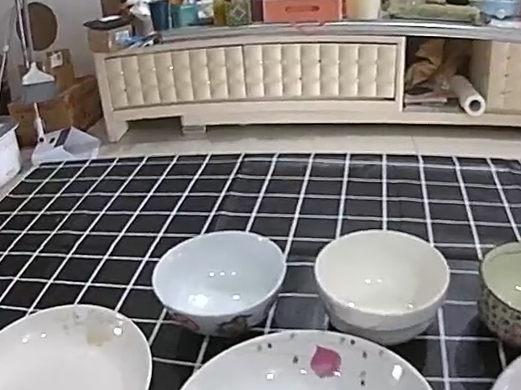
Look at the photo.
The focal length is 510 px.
Which way the cream bowl located at (x=380, y=283) moves to reach the pale blue bowl located at (x=217, y=280), left or right in the image: left.
In image terms, the vertical direction the cream bowl located at (x=380, y=283) must move to reach the plain white plate located at (x=50, y=382) is down.
In this shot, the vertical image direction of the plain white plate located at (x=50, y=382) with respect to the pale blue bowl located at (x=217, y=280) is down.
Since the plain white plate located at (x=50, y=382) won't move, the pale blue bowl located at (x=217, y=280) must go to the left in the image to meet it.
